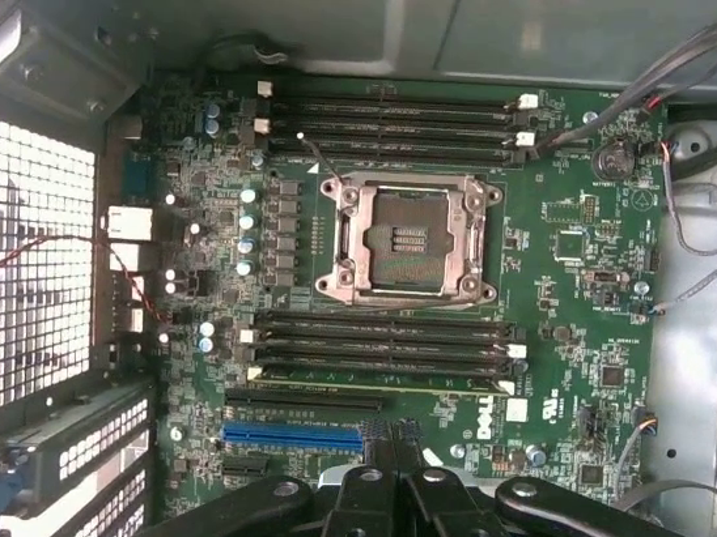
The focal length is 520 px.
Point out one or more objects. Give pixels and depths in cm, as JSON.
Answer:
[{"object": "empty processor socket", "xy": [401, 239], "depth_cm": 29.4}]

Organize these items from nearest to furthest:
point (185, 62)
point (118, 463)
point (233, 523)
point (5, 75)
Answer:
point (233, 523) → point (5, 75) → point (118, 463) → point (185, 62)

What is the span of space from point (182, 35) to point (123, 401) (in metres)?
0.19

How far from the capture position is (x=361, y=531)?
8.1cm

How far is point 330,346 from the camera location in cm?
29.8

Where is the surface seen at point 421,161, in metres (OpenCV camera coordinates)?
(0.036, -0.061, 0.293)

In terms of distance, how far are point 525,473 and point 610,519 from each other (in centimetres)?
24.1

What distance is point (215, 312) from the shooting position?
301 mm

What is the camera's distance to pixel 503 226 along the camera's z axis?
0.29m

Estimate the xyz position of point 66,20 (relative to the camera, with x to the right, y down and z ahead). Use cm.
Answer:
(-10.7, -9.1, 18.7)

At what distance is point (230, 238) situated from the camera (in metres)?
0.30

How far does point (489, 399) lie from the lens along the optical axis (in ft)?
0.98

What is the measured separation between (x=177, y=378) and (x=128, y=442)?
0.146ft

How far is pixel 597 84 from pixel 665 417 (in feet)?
0.66

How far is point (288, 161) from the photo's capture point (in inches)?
11.67

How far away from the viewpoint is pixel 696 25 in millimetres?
210

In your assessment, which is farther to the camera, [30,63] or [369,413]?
[369,413]

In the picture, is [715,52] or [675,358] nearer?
[715,52]
